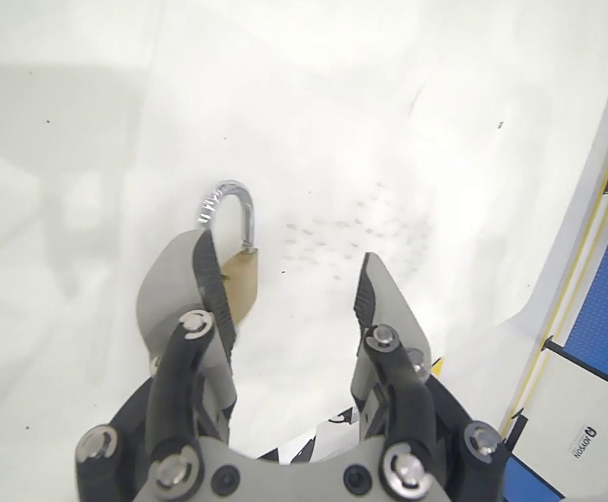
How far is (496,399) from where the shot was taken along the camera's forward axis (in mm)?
3096

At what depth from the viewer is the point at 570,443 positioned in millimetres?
3084

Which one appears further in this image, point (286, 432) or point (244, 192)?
point (286, 432)

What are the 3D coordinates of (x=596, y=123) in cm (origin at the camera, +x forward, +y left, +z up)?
(38.8, -37.7, 16.5)

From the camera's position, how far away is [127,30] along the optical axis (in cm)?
12.3

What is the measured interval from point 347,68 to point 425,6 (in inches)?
2.72

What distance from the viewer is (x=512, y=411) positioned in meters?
3.626

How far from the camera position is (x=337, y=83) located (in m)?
0.180

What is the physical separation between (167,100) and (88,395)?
6.60 inches

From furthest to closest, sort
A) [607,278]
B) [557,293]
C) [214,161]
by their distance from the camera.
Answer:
[557,293], [607,278], [214,161]

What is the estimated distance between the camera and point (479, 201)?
1.003 ft

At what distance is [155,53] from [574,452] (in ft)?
15.471

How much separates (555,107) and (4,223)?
45.2 centimetres

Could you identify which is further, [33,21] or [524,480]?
[524,480]

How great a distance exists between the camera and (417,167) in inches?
9.48

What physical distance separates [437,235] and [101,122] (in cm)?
26.6

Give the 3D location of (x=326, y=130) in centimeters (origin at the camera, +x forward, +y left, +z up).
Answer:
(18.7, -1.3, 7.1)

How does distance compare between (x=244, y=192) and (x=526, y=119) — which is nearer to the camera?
(x=244, y=192)

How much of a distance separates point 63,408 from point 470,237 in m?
0.362

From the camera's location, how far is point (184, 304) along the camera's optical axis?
0.286 feet

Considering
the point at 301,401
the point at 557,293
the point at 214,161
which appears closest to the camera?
the point at 214,161

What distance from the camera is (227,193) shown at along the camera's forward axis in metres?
0.170

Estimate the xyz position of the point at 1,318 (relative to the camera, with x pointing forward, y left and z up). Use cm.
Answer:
(13.6, 14.1, -3.1)
